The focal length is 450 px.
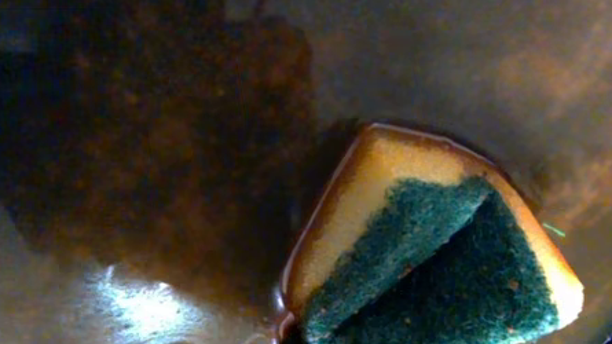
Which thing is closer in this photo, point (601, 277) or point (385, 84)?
point (385, 84)

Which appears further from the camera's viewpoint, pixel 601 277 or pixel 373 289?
pixel 601 277

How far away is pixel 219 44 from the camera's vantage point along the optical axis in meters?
0.068

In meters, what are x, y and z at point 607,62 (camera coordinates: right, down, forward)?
(0.061, -0.022, 0.087)

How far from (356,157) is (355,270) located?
0.021 meters

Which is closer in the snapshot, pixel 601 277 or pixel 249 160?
pixel 249 160

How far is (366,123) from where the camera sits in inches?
3.07

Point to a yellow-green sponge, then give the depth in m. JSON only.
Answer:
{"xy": [433, 264], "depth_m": 0.088}

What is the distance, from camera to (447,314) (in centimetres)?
8.5

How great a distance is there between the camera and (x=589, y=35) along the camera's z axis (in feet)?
0.274

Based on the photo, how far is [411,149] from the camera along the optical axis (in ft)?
0.258

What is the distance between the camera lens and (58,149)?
69 mm

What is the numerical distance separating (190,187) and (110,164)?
1.3cm

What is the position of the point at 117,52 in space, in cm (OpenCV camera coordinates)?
(-2.7, -1.7, 6.5)

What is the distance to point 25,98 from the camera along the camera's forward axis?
2.55 inches

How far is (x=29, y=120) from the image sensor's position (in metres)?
0.066

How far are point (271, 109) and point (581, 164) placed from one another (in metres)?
0.074
